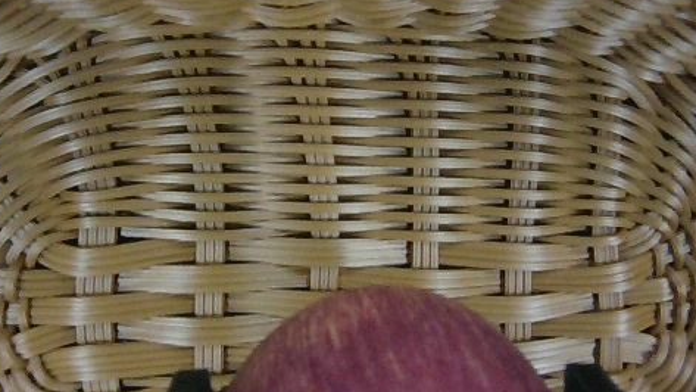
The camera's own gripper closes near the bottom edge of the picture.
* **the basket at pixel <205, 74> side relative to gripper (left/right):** left
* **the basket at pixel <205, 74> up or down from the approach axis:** up
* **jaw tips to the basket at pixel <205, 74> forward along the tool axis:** 4.4 cm
